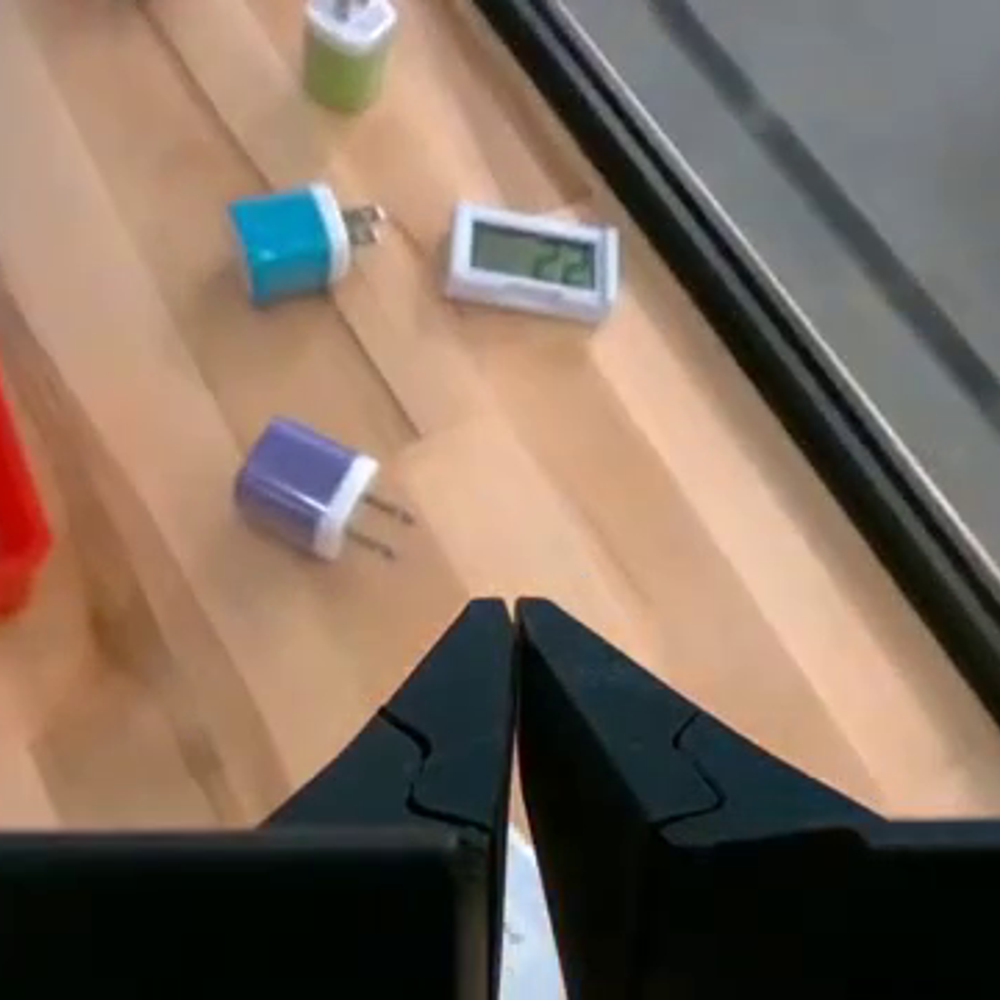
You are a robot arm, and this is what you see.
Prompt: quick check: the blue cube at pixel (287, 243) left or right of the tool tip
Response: left

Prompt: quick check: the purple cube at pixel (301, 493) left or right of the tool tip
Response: left

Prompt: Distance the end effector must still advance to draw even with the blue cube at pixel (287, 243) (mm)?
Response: 212 millimetres

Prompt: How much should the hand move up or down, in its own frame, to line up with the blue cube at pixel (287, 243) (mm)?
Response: 27 millimetres up

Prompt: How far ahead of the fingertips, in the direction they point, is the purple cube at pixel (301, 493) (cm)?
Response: 15.0 centimetres

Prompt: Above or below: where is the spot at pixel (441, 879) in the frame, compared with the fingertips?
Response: below

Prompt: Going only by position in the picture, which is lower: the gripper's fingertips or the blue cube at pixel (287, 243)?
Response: the gripper's fingertips

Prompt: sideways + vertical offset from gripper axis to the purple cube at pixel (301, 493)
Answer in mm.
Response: 52 millimetres to the left; 37 millimetres down

